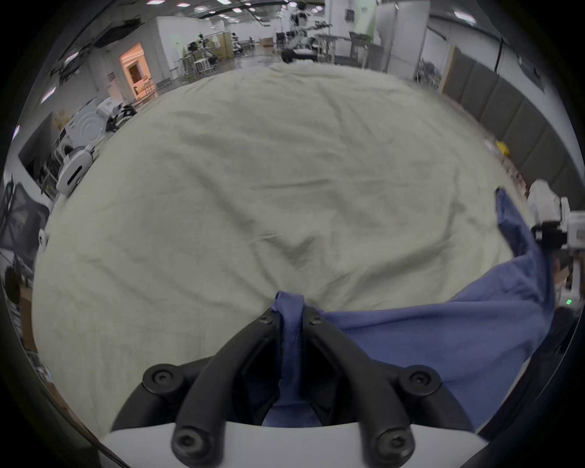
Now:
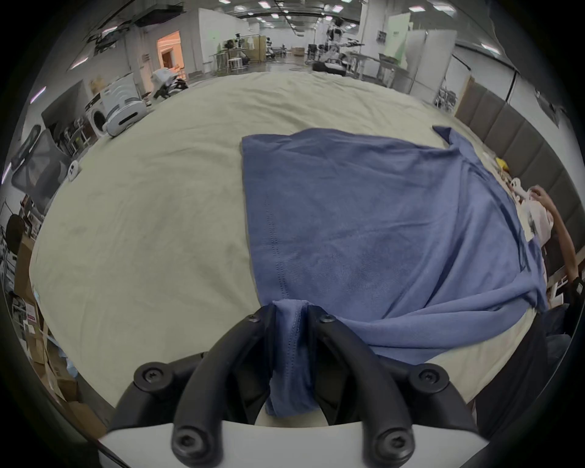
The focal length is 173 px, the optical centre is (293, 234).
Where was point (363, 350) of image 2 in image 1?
on the gripper
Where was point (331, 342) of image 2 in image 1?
on the gripper
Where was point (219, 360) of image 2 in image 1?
on the gripper
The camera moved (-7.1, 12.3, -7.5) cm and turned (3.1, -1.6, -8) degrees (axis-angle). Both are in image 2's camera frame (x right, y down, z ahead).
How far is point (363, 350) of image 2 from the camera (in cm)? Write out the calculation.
In image 1: it moves with the camera, so can't triangulate
Depth by eye ≈ 6.7 cm
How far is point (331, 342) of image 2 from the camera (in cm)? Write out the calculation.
In image 1: it moves with the camera, so can't triangulate
Depth by eye ≈ 7.7 cm
